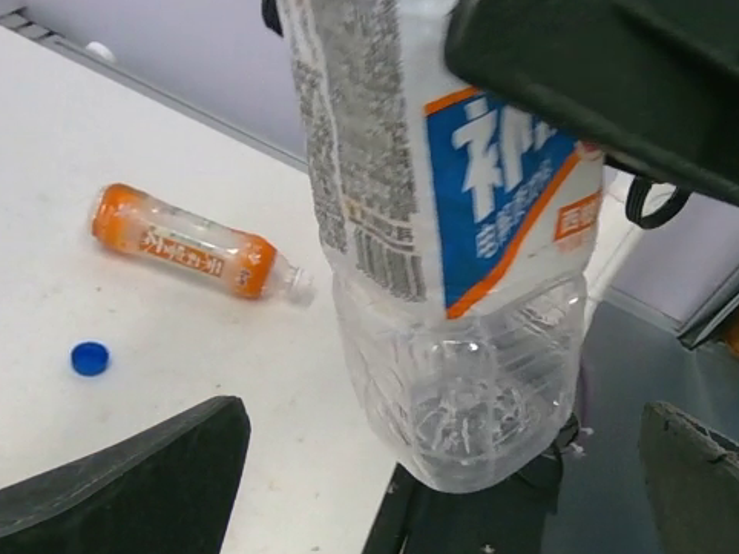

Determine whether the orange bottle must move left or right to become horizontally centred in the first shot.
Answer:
right
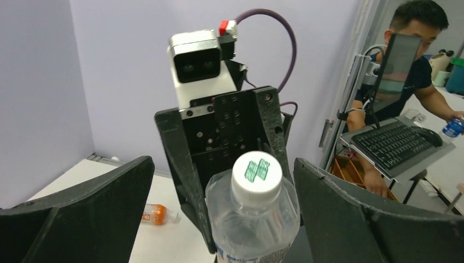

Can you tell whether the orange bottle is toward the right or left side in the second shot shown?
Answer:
left
